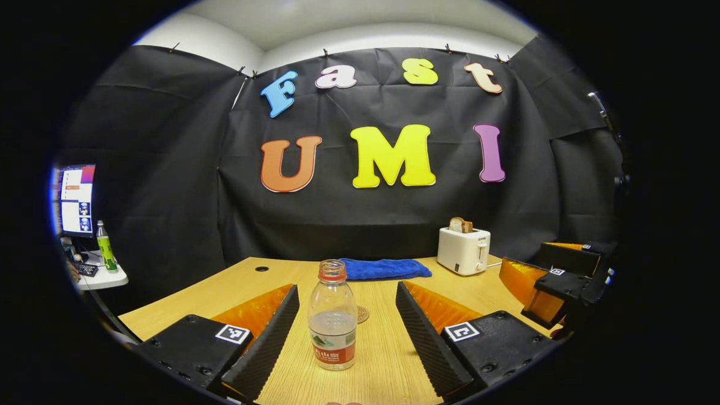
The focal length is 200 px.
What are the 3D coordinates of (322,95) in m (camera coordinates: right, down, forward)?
(-0.182, -0.623, 0.838)

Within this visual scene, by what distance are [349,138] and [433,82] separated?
60.5cm

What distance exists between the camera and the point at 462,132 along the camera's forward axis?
0.741 metres

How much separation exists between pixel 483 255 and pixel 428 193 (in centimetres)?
35.8

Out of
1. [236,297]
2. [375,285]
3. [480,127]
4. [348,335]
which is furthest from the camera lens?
[480,127]

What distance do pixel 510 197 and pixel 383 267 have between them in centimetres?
65.7

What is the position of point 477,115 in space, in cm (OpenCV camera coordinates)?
(58.1, -48.7, 73.5)

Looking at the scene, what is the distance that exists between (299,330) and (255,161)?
0.830 meters

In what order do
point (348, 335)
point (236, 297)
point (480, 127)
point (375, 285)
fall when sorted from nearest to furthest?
point (348, 335)
point (236, 297)
point (375, 285)
point (480, 127)

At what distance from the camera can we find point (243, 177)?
800 mm

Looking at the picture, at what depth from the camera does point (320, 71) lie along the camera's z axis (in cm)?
86.0

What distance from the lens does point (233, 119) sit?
2.745 feet

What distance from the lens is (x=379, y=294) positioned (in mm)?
450

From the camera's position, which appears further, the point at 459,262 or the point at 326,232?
the point at 326,232

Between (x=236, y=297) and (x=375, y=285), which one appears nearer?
(x=236, y=297)

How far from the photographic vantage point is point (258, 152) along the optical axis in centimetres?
82.2

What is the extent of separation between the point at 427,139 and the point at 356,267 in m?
0.652

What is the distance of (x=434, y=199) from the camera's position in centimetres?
74.3

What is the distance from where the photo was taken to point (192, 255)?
22.48 inches

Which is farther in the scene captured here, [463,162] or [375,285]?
[463,162]

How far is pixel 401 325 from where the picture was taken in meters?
0.303

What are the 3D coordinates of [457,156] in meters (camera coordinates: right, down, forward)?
(0.421, -0.228, 0.740)

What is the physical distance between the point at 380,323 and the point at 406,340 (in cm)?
7.7
